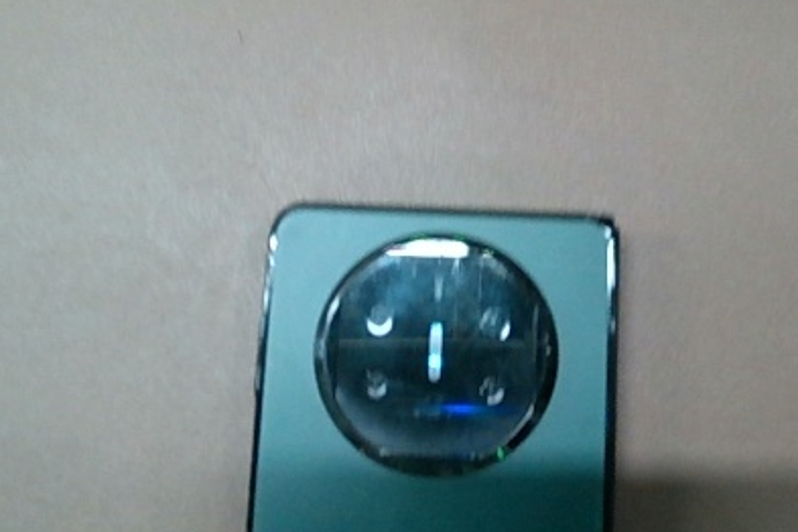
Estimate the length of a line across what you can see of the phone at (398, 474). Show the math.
Real span ≈ 6.9 cm
Edges: (255, 469), (612, 482)
Apparent span = √((612 - 255)² + (482 - 469)²) = 357 px
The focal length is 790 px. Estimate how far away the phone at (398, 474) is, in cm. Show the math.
Depth = focal length × real span / apparent span = 790 × 6.9 / 357 = 15.3 cm
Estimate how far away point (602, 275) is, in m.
0.159
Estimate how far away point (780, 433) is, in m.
0.165
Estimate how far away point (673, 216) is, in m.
0.171
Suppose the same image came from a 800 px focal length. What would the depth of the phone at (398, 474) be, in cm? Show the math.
Depth = focal length × real span / apparent span = 800 × 6.9 / 357 = 15.5 cm
